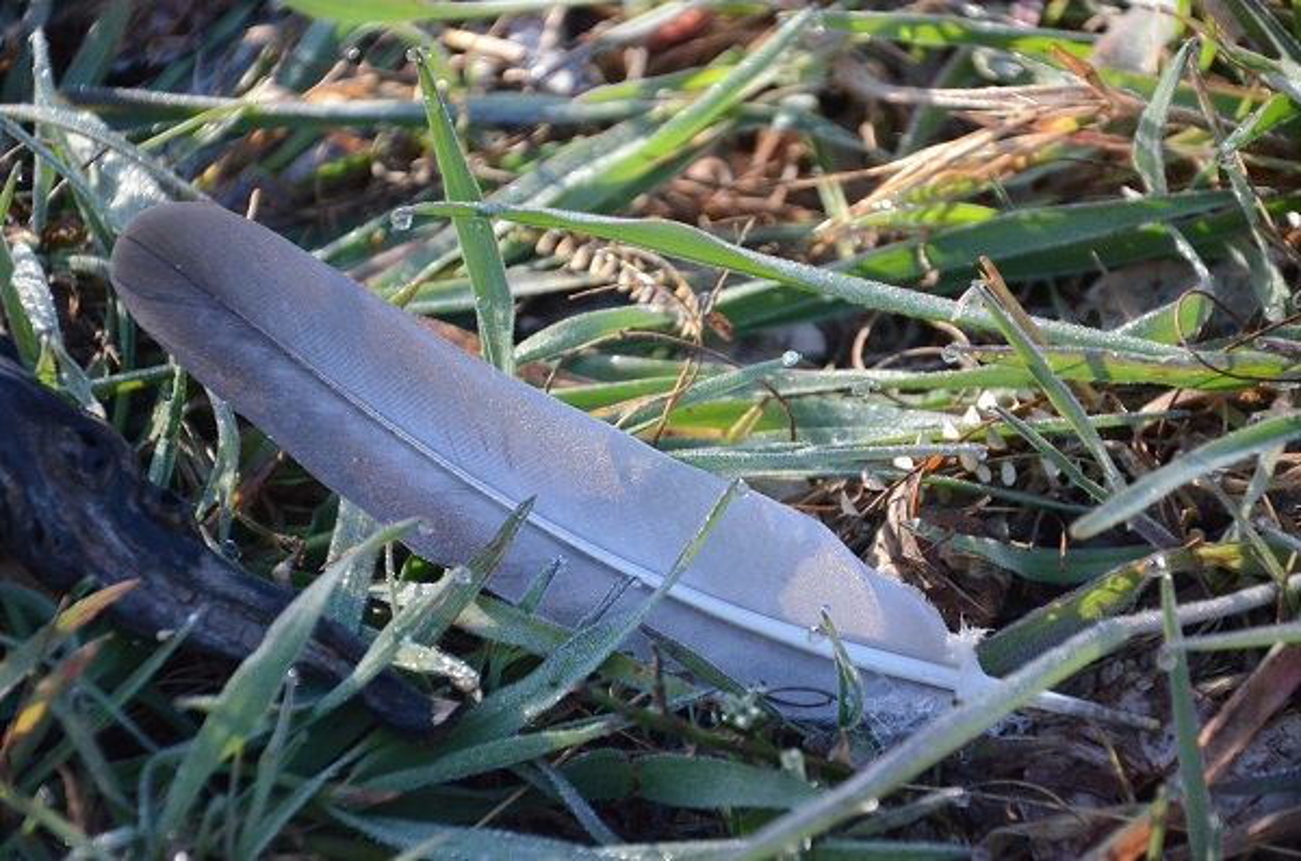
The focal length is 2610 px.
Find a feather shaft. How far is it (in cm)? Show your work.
Pixel: (517, 452)
Edge pixels: (113, 256), (1057, 705)
Span in the image = sqrt((1057 - 113)**2 + (705 - 256)**2) = 1045 px
Real span ~ 12.2 cm
Depth = focal length * real span / span in the image = 2610 * 12.2 / 1045 = 30.5 cm
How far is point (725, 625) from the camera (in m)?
0.301
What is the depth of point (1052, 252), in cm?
35.5
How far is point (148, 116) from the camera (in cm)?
37.6
